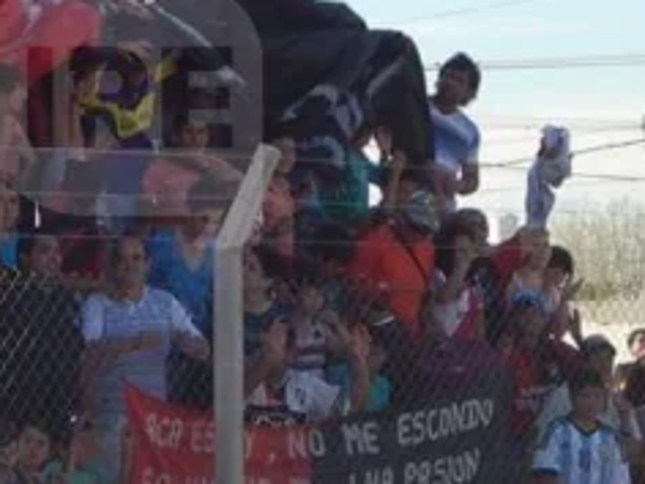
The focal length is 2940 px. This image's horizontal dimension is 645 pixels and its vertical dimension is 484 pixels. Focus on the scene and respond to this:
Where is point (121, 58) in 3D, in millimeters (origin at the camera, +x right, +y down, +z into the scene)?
(-862, -786, 12589)

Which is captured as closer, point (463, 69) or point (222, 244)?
point (222, 244)

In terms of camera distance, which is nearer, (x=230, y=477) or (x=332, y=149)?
(x=230, y=477)

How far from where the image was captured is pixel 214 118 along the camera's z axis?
514 inches

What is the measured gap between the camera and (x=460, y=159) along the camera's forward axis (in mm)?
14290

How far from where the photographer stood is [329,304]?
499 inches

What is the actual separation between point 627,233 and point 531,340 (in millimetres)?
38871

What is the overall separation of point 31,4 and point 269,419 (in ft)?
6.56

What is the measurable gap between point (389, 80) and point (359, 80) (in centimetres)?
19

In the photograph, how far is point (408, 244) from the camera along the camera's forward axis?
1340 centimetres

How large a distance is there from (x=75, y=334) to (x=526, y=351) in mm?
2834

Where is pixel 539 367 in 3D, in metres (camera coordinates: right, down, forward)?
(1.00, 0.58, 13.65)

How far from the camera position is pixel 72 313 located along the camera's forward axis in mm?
11592

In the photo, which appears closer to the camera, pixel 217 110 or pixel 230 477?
pixel 230 477

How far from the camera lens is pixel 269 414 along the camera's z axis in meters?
12.2

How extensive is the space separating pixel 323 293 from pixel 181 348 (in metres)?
0.97

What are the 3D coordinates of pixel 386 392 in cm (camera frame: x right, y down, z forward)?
(28, 65, 1284)

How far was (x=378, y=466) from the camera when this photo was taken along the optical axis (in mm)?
12429

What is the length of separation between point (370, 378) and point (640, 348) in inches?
115

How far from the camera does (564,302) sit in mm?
13973

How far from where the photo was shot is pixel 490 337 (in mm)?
13650
